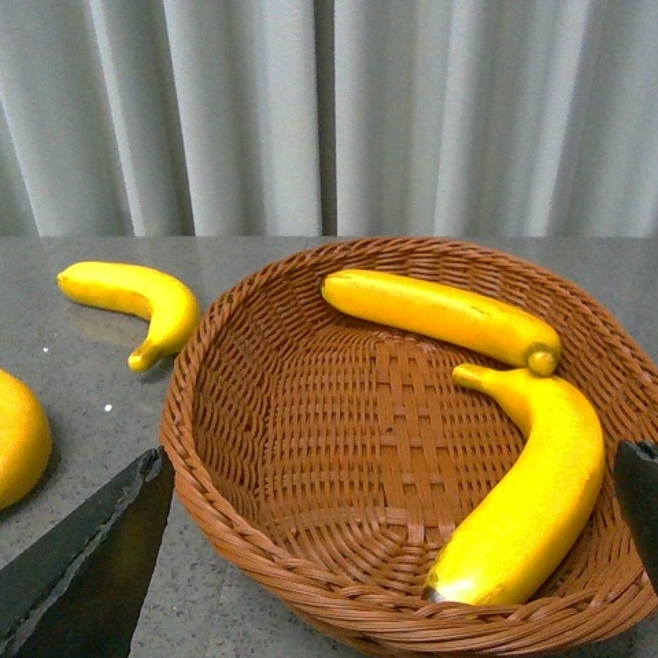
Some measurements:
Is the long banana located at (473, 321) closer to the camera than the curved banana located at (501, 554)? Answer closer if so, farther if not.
farther
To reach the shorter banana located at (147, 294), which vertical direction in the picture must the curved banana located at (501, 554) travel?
up
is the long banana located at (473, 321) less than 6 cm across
yep
